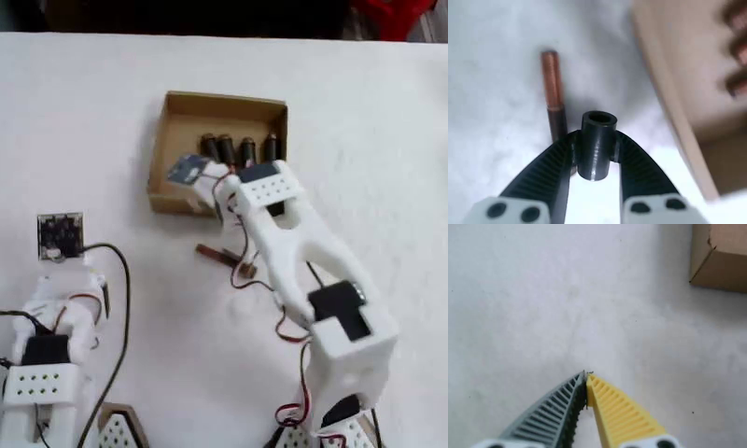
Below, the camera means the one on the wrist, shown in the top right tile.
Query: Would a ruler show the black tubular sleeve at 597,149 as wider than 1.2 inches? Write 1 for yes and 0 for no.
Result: 0
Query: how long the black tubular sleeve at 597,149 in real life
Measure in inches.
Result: 1.6 inches end to end.
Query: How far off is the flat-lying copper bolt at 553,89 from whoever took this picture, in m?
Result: I'd estimate 0.112 metres.
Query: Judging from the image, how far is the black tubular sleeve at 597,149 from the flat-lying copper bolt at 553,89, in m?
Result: Close to 0.040 metres.
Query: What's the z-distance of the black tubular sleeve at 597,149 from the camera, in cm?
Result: Depth: 11.3 centimetres.
